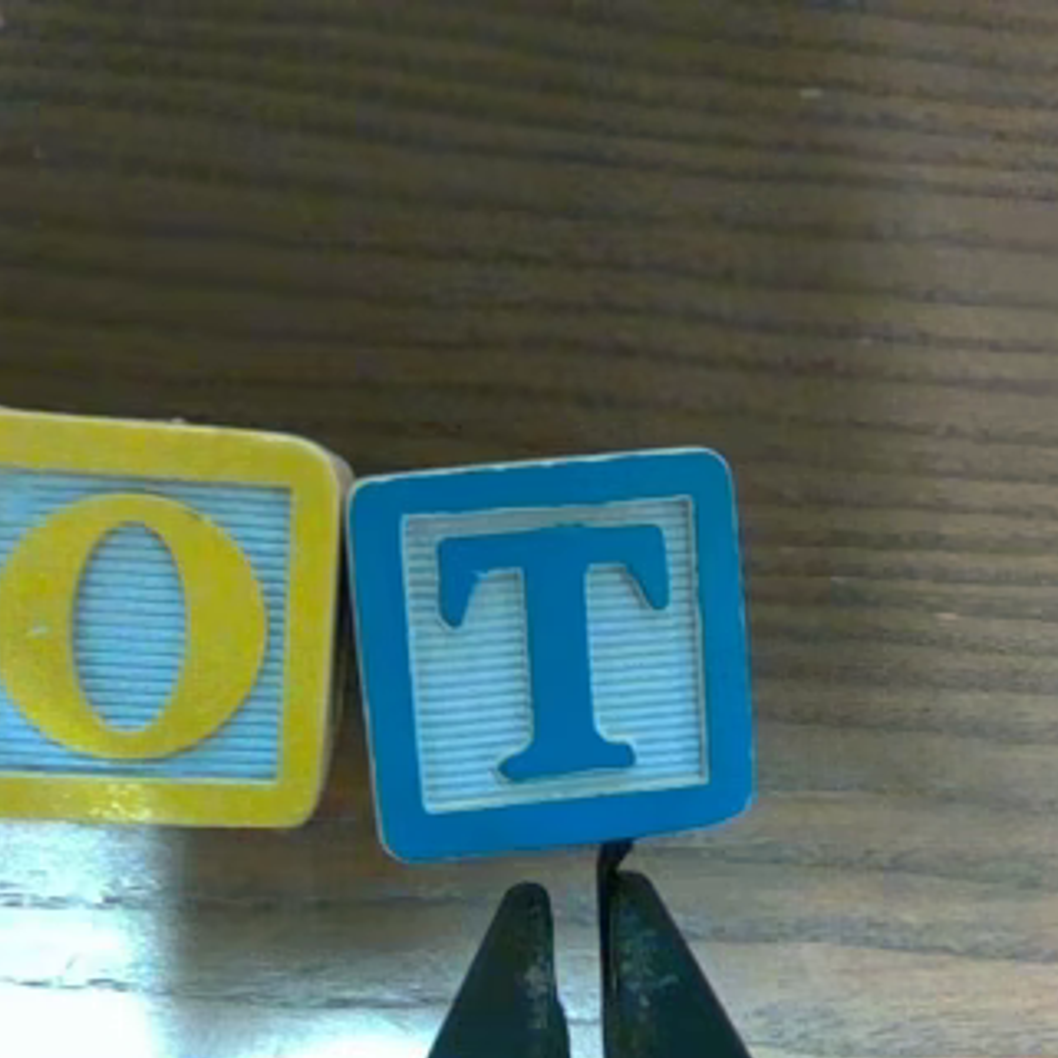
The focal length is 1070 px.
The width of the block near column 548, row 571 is 1.2 inches.
